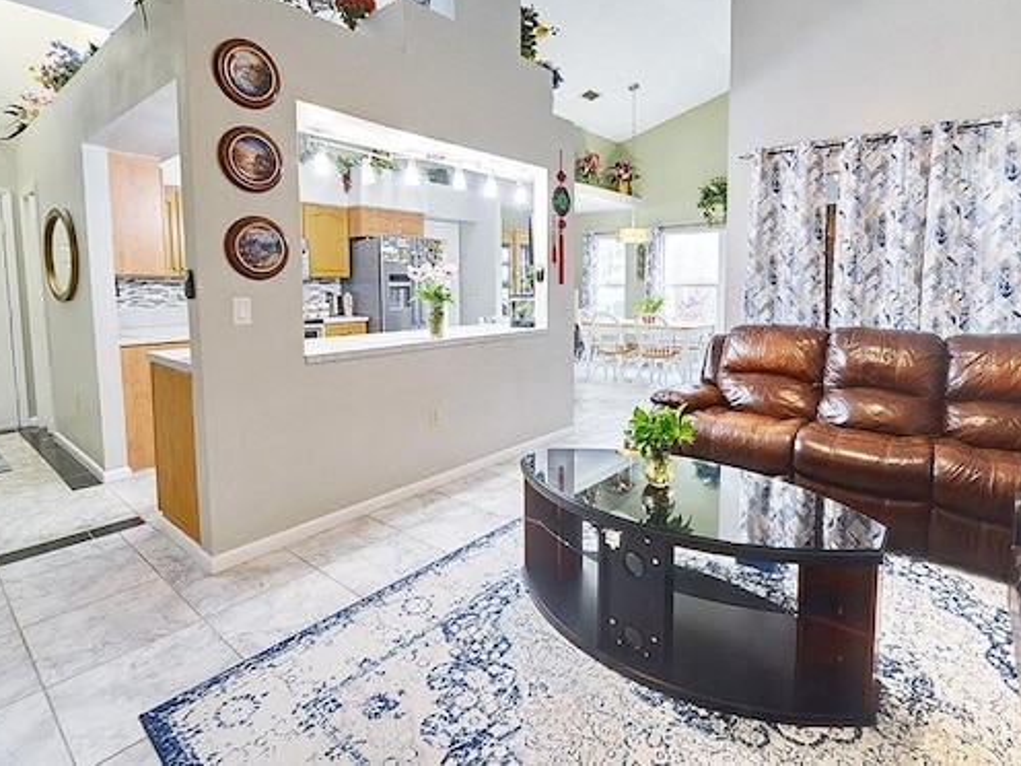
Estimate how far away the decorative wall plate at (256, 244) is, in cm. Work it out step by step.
Opposite edges: (223, 249), (290, 249)
True size ≈ 29.2 cm
Size in the image = 290 − 223 = 67 px
Focal length ≈ 550 px
Distance from the camera = focal length × true size ÷ size in the image = 550 × 29.2 ÷ 67 = 239.7 cm
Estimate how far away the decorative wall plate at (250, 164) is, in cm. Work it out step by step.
Opposite edges: (250, 126), (250, 192)
True size ≈ 28.5 cm
Size in the image = 192 − 126 = 66 px
Distance from the camera = focal length × true size ÷ size in the image = 550 × 28.5 ÷ 66 = 237.5 cm
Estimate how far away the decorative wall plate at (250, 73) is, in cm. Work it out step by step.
Opposite edges: (246, 39), (246, 109)
True size ≈ 29.9 cm
Size in the image = 109 − 39 = 70 px
Distance from the camera = focal length × true size ÷ size in the image = 550 × 29.9 ÷ 70 = 234.9 cm
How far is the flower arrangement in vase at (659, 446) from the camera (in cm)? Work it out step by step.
Opposite edges: (658, 406), (658, 488)
True size ≈ 30.4 cm
Size in the image = 488 − 406 = 82 px
Distance from the camera = focal length × true size ÷ size in the image = 550 × 30.4 ÷ 82 = 203.9 cm
